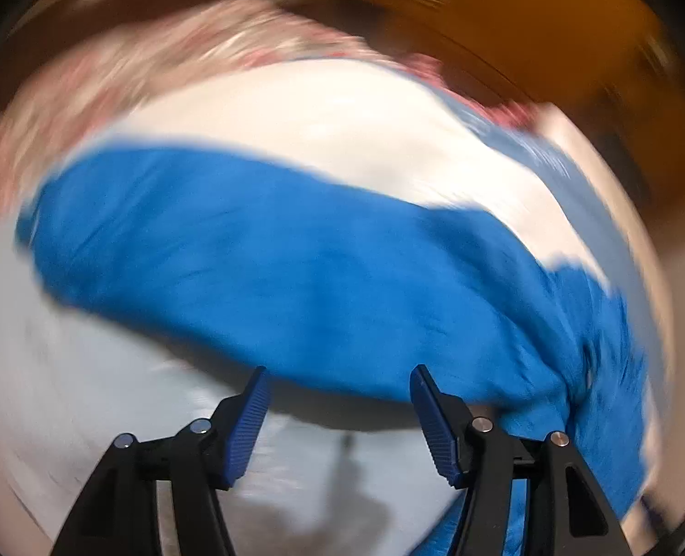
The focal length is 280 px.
I wonder if the spot at pixel (429, 530) is further away from the camera than the spot at pixel (258, 402).
Yes.
Range to the blue sleeve at (258, 260)? Reply in plain English.
From the lens, the blue sleeve at (258, 260) is about 14.3 cm away.
Tell me how much more distant the spot at pixel (500, 180) is than the spot at pixel (225, 425). Reply in plain English.
The camera's distance to the spot at pixel (500, 180) is greater than its distance to the spot at pixel (225, 425) by 20.6 cm.
Depth comparison between the spot at pixel (359, 234) and the spot at pixel (456, 156): which is farther? Reply in plain English.
Comparing how far the spot at pixel (359, 234) and the spot at pixel (456, 156) are from the camera, the farther is the spot at pixel (456, 156).
